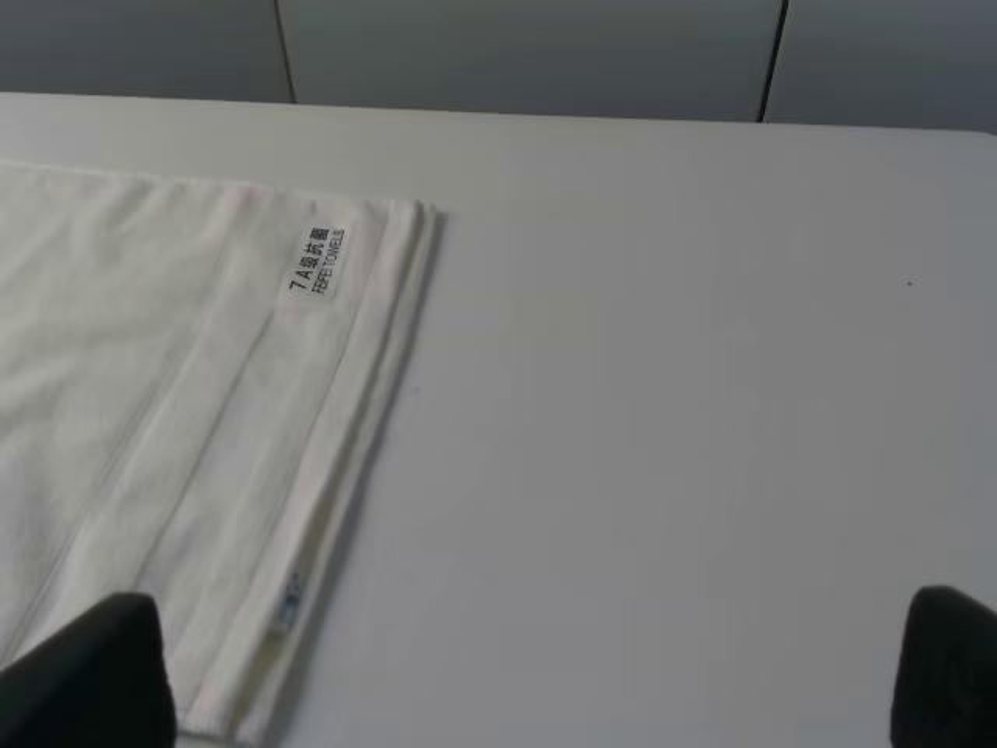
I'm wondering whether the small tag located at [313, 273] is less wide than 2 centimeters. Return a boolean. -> False
